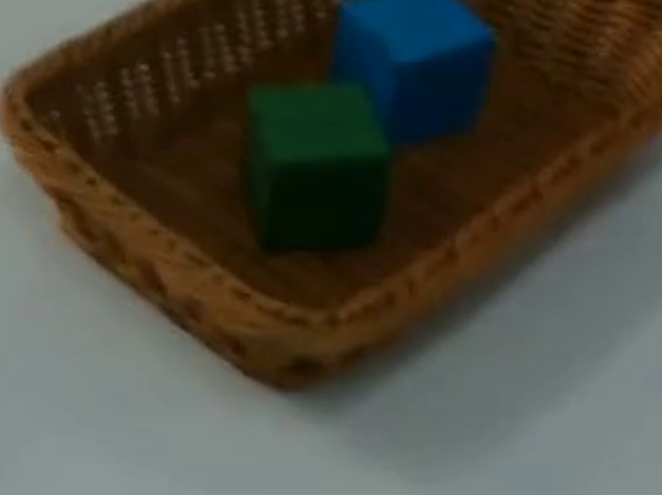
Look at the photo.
Which of the two, the green cube near (319, 156) or the basket near (124, 118), is wider in reality?
=> The basket
Horizontal centring check: should the basket near (124, 118) move left or right, with the camera held still?
=> Right
In this wrist-camera shot, is the green cube near (319, 156) to the right or the left of the basket near (124, 118)?
=> Right
